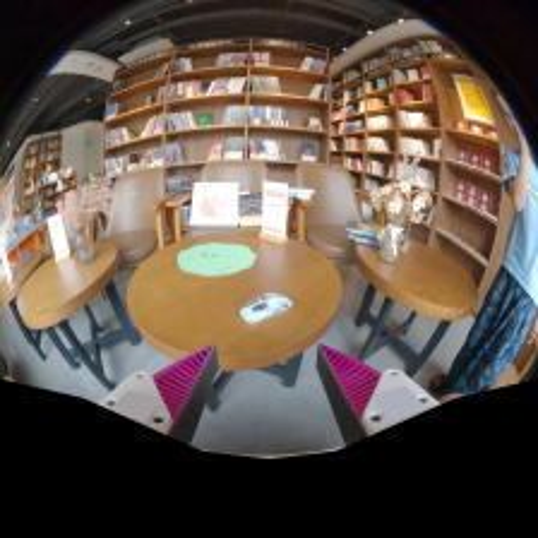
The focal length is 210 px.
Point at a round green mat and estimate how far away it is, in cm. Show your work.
Pixel: (217, 258)
Opposite edges: (178, 259), (253, 259)
Size in pixels = 253 - 178 = 75 px
Actual size ≈ 23.9 cm
Depth = focal length · actual size / size in pixels = 210 · 23.9 / 75 = 66.9 cm
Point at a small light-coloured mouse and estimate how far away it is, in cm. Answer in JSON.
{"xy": [265, 308], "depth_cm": 43.2}
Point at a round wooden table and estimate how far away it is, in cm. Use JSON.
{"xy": [181, 313], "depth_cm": 41.6}
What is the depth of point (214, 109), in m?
1.845
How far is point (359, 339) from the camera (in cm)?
103.2
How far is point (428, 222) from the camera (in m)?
1.733
